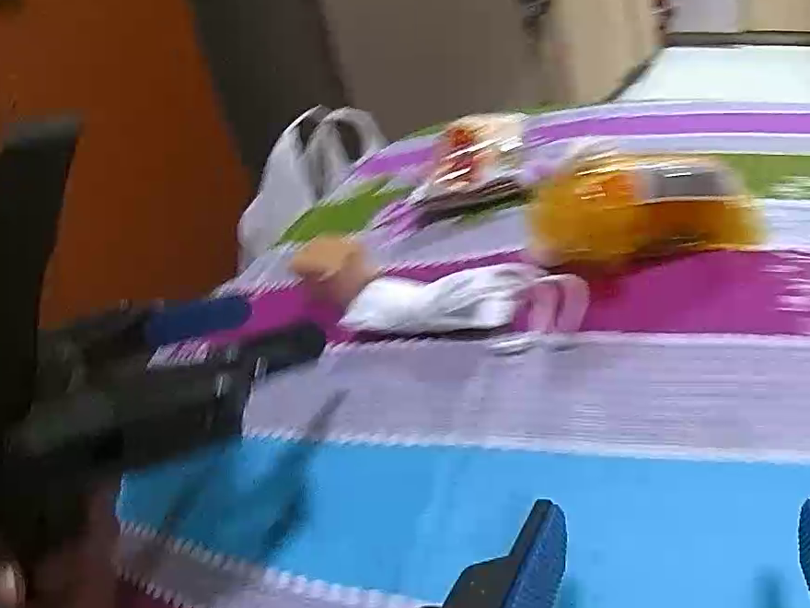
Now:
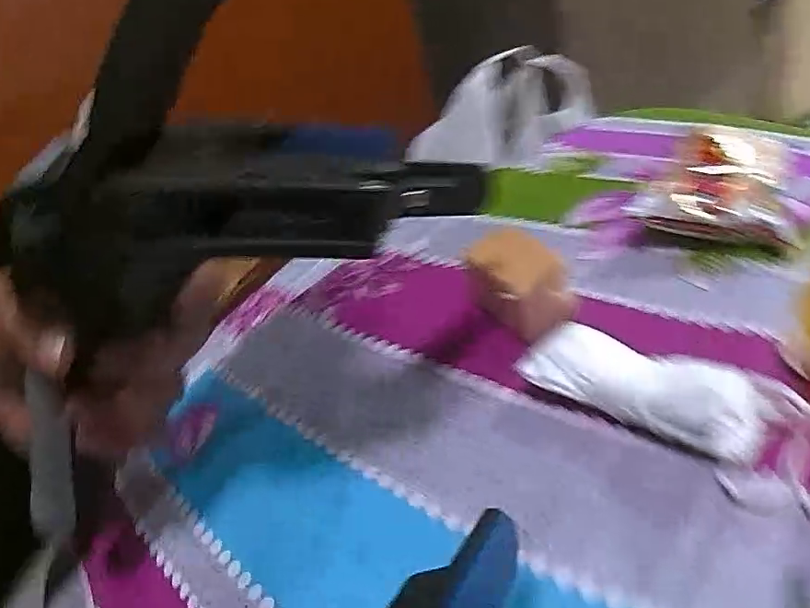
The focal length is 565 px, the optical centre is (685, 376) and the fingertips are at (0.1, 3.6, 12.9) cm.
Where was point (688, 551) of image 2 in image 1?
[474, 395]
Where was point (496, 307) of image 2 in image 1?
[322, 295]
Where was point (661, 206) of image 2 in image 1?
[429, 190]
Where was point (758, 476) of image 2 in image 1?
[517, 334]
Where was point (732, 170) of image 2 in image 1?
[475, 147]
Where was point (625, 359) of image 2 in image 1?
[410, 288]
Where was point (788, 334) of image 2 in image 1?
[527, 243]
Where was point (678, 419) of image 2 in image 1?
[447, 311]
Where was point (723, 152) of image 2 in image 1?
[468, 137]
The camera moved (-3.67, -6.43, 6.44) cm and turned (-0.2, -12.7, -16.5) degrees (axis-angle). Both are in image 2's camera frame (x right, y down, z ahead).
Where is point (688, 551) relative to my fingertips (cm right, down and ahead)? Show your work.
Match in image 1: (474, 395)
Lens distortion: small
With the camera's turn undone = (474, 395) rotated by (0.2, 12.7, 16.5) degrees = (610, 352)
Disparity in y = 352 - 551 = -199 px
Pixels from centre = 352 - 376 = -24 px
Depth = (focal length * move down - pixels from centre * move ahead) / disparity = (565 * (-6.43) - (-24) * 6.44) / (-199) = (-3632.95 - (-154.56)) / (-199) = -3478.39 / (-199) = 17.5 cm
Right of the camera ≈ 0.1 cm
Down from the camera ≈ 5.6 cm
Offset = (right, down, depth) - fingertips = (0.1, 5.6, 17.5) - (0.1, 3.6, 12.9) = (0.0, 2.0, 4.6) cm
Would the fingertips close on that exact spot? no
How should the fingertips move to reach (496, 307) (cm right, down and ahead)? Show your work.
Match in image 1: (322, 295)
Lens distortion: too large to triangulate
Estimated depth ≈ 24.2 cm
Right of the camera ≈ -8.5 cm
Down from the camera ≈ -3.1 cm
Offset = (right, down, depth) - fingertips = (-8.5, -3.1, 24.2) - (0.1, 3.6, 12.9) = (-8.6, -6.7, 11.3) cm
Would the fingertips close on that exact spot? no
